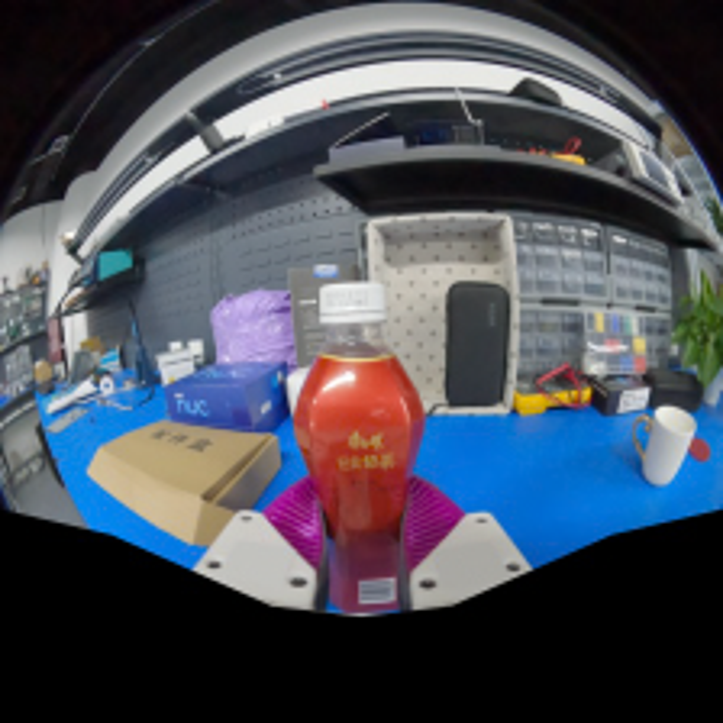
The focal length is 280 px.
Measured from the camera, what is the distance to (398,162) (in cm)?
37.2

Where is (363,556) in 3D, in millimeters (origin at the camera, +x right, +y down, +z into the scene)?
(0, 93, 109)

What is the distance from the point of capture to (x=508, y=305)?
42.3 centimetres

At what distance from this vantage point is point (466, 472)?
0.318m

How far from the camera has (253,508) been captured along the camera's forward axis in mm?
272

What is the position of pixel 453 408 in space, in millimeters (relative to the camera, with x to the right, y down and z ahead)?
(163, 88, 489)

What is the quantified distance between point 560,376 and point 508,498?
0.351 metres

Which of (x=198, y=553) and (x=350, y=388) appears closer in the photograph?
(x=350, y=388)

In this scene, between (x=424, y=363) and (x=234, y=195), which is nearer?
(x=424, y=363)

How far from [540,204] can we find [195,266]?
3.752 feet

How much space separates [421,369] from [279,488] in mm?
359

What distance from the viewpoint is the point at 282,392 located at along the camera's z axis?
0.526m

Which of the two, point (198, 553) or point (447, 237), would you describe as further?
point (447, 237)

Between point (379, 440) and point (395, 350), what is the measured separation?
0.480 m

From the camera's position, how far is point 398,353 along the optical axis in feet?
1.849

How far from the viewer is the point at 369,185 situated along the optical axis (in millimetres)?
488

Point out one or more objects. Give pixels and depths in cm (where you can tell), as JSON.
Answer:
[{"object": "white paper cup", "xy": [666, 443]}, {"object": "clear plastic bottle", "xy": [356, 437]}, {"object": "white pegboard panel", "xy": [443, 314]}, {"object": "plant", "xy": [698, 334]}, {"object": "blue box", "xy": [227, 398], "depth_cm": 39.8}, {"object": "cardboard box", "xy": [185, 479], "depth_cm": 22.2}]

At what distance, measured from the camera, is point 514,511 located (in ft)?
0.756
